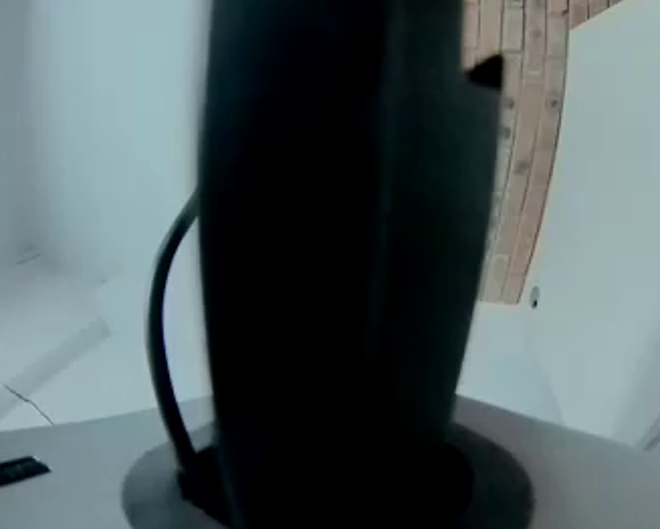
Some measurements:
### Give the depth of pixel 152,53 relative to the camera. (Unit: centimetres) Round it. Number only.
31

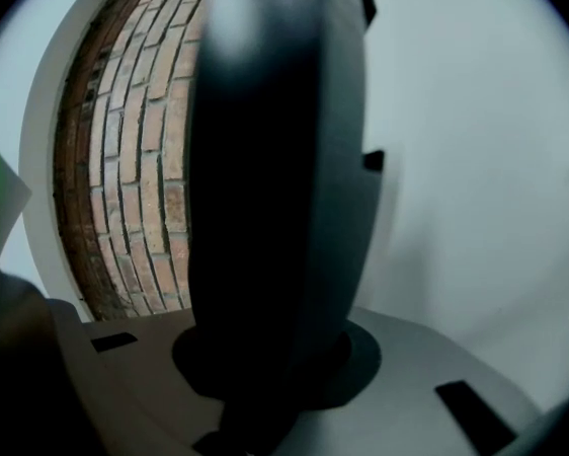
### Give the depth of pixel 146,167 relative to the camera. (Unit: centimetres) Round it. Number only.
24

